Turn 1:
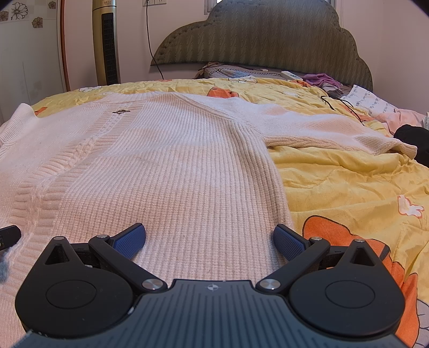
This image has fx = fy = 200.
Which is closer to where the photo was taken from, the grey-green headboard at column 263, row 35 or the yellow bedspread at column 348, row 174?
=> the yellow bedspread
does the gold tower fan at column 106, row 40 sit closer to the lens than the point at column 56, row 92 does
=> yes
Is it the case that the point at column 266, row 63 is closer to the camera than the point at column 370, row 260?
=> no
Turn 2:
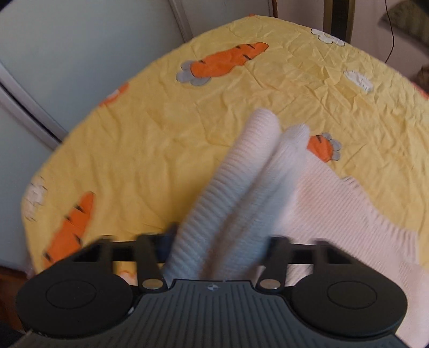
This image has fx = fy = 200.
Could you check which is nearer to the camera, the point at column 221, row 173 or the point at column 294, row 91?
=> the point at column 221, row 173
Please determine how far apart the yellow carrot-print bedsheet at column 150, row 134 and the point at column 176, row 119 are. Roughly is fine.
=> roughly 49 mm
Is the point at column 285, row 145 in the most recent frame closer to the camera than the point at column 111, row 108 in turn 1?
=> yes
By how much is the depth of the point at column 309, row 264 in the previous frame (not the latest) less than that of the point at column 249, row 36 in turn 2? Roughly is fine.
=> 333 mm
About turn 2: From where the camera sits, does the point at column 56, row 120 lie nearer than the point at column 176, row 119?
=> no
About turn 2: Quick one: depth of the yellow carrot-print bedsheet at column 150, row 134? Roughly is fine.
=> roughly 305 mm
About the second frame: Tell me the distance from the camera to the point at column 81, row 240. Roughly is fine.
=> roughly 250 mm
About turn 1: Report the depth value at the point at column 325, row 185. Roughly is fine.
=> roughly 191 mm
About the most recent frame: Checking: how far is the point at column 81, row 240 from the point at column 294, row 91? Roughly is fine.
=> roughly 419 mm
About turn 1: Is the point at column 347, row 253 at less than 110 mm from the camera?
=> yes
